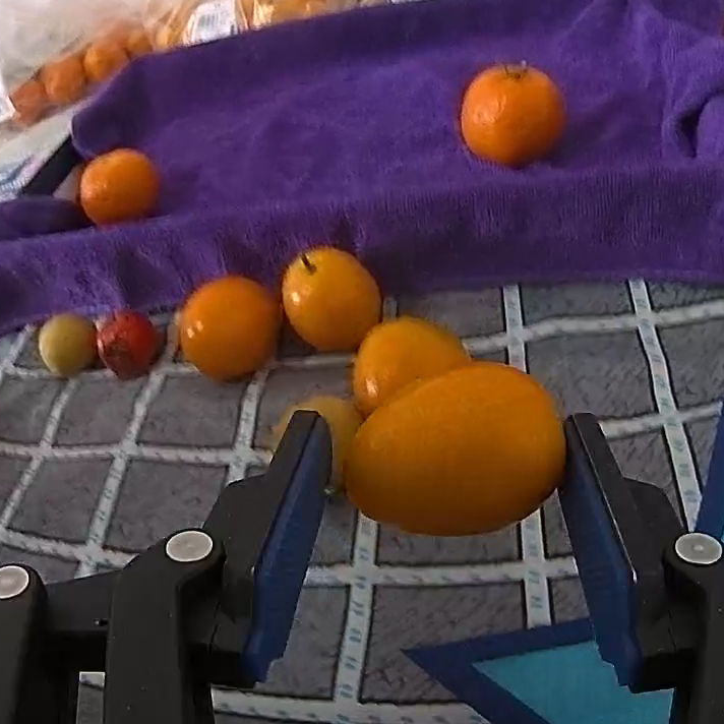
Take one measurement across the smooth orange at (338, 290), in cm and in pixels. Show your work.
True size ≈ 3.0 cm
Edges: (296, 333), (363, 266)
Size in pixels = √((363 - 296)² + (333 - 266)²) = 95 px
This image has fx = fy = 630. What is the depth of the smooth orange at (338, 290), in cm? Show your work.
Distance from the camera = focal length × true size / size in pixels = 630 × 3.0 / 95 = 19.9 cm
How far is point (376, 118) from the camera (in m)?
0.31
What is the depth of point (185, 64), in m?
0.37
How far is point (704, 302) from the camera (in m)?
0.19
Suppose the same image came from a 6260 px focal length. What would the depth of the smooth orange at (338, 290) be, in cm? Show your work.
Distance from the camera = focal length × true size / size in pixels = 6260 × 3.0 / 95 = 197.7 cm
